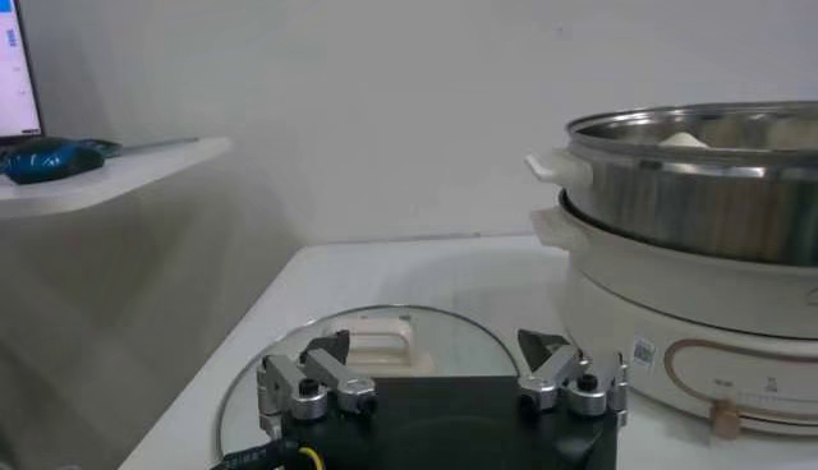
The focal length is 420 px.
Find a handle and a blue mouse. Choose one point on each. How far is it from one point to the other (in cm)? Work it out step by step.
Handle: pixel (557, 169), depth ≈ 36.2 cm
Blue mouse: pixel (46, 159), depth ≈ 39.7 cm
Difference across the image ≈ 47.5 cm
Depth difference = 39.7 - 36.2 = 3.5 cm
Straight-line distance = sqrt(difference across the image^2 + depth difference^2) = sqrt(47.5^2 + 3.5^2) = 47.6 cm
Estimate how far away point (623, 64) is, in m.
0.64
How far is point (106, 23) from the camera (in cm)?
64.9
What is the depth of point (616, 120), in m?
0.47
